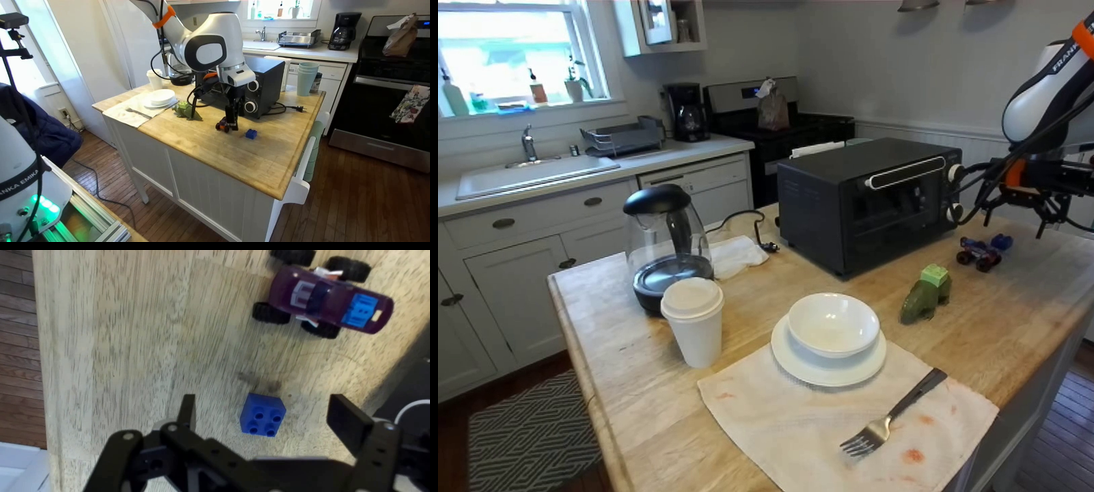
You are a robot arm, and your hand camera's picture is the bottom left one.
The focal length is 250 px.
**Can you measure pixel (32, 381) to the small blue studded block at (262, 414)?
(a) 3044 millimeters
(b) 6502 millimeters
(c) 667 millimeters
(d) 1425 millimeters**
d

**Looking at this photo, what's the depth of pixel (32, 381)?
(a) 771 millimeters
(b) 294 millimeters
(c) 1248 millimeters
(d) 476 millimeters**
c

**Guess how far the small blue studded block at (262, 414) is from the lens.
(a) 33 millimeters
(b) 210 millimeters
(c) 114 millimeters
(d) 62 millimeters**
b

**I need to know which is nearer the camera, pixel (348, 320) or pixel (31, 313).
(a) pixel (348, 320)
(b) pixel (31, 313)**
a

